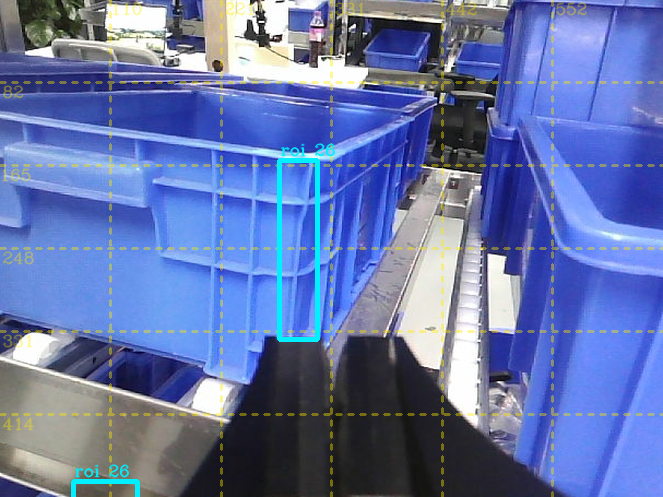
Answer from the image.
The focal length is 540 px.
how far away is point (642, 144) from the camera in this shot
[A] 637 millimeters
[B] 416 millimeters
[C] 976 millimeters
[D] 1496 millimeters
[A]
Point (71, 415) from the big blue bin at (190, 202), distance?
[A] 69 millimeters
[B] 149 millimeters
[B]
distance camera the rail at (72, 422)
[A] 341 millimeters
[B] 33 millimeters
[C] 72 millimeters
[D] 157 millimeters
[A]
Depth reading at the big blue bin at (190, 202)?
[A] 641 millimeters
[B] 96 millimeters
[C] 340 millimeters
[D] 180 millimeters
[C]
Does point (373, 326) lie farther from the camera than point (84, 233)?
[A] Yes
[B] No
[A]
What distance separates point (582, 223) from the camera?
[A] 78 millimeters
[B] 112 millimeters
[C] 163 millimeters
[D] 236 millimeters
[D]
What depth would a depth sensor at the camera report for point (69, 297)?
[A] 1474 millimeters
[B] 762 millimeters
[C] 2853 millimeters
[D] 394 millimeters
[D]
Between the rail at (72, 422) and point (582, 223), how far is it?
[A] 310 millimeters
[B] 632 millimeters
[A]
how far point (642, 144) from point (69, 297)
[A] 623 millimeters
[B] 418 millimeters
[A]
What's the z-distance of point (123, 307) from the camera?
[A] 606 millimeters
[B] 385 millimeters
[B]
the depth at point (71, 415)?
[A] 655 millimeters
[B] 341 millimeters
[B]
